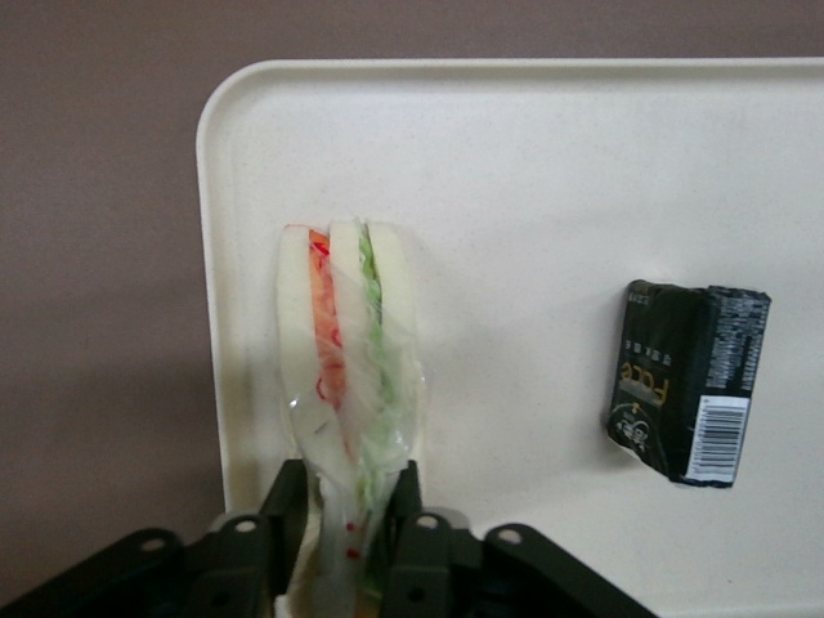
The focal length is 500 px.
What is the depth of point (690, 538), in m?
0.24
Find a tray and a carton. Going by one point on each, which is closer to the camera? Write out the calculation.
Tray: at (540, 169), depth ≈ 21.4 cm
Carton: at (689, 380), depth ≈ 17.9 cm
Depths: 17.9 < 21.4
Closer to the camera: carton
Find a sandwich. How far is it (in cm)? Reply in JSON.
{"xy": [346, 372], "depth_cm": 15.9}
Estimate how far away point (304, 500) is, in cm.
14.6
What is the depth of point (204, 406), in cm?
22.2
